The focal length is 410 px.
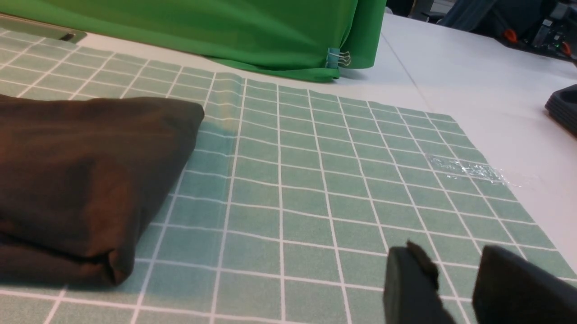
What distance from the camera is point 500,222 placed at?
1.464ft

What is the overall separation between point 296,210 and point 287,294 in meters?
0.099

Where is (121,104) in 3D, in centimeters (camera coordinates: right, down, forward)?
(-16.9, -6.2, 39.5)

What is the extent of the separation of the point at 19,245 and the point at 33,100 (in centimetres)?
20.2

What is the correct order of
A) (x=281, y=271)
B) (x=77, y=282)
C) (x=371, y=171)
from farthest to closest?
(x=371, y=171), (x=281, y=271), (x=77, y=282)

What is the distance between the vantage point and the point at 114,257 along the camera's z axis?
26.9cm

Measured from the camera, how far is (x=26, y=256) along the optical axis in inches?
10.60

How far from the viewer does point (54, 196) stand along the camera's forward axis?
0.901 feet

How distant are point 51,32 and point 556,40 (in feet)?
4.272

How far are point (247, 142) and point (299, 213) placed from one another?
12.5cm

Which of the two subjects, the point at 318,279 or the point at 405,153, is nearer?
the point at 318,279

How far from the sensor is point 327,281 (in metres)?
0.323

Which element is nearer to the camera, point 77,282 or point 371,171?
point 77,282

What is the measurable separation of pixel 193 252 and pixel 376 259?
155mm

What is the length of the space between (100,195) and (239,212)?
0.386 ft

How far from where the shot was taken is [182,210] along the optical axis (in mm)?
351

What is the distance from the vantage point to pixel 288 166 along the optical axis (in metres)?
0.444

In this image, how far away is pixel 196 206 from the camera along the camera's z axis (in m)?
0.359

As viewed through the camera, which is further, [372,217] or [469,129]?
[469,129]

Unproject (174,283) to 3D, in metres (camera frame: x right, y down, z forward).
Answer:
(-0.086, 0.081, 0.290)

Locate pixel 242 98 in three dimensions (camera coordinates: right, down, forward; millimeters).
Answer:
(-74, -98, 559)

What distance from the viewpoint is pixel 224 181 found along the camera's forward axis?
1.305 feet

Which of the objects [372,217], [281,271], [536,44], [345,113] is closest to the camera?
[281,271]
